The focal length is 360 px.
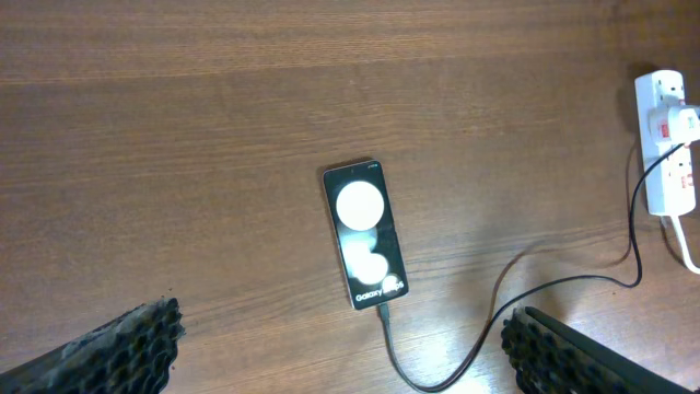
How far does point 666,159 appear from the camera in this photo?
499 millimetres

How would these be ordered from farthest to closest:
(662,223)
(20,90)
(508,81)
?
(662,223) → (508,81) → (20,90)

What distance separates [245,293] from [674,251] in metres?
0.625

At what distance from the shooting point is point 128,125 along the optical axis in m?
0.361

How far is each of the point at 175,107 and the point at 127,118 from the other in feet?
0.157

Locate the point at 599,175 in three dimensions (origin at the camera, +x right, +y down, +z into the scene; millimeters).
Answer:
(355, -32, 503)

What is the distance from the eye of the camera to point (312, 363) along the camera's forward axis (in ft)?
1.318

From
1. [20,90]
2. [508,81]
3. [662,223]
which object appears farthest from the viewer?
[662,223]

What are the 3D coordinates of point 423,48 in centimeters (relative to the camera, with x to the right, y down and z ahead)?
(9.0, -18.5, 44.0)

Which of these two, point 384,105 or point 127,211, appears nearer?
point 127,211

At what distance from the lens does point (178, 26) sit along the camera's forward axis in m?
0.373

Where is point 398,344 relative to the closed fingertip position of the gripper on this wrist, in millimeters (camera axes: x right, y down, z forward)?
(58, 142, 331)

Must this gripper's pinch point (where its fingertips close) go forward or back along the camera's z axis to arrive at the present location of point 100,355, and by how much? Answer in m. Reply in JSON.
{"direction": "back", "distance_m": 0.024}

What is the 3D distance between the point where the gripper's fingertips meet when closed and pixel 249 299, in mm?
320

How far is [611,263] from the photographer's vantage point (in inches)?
19.91

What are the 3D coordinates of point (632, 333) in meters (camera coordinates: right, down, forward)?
(0.413, 0.198, 0.515)

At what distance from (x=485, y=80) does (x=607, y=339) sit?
0.407 metres

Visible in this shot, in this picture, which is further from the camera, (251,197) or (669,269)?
(669,269)

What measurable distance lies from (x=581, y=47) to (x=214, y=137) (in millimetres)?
509

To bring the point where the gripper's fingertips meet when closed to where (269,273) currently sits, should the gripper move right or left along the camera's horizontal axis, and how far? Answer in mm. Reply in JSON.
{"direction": "left", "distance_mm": 89}

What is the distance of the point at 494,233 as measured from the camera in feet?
1.508

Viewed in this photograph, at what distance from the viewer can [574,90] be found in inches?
19.47

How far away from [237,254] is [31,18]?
0.998ft

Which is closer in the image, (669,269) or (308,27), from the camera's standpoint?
(308,27)

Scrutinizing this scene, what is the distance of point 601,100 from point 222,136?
0.518 meters

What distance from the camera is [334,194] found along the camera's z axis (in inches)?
15.89

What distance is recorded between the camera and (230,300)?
381mm
